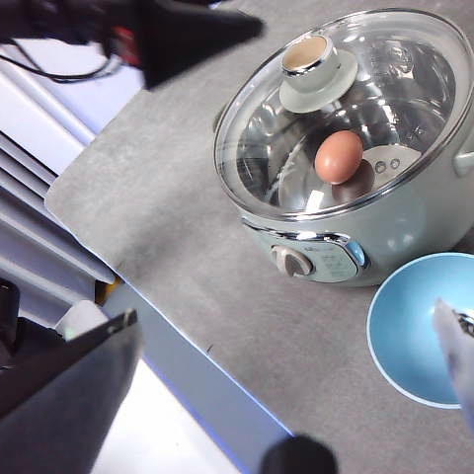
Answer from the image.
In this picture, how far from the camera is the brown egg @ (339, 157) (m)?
Around 0.429 meters.
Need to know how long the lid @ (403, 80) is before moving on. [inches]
9.2 inches, roughly.
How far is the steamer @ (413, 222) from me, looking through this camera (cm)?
Its depth is about 34.6 centimeters.
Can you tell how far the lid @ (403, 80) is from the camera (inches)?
The depth is 16.7 inches.
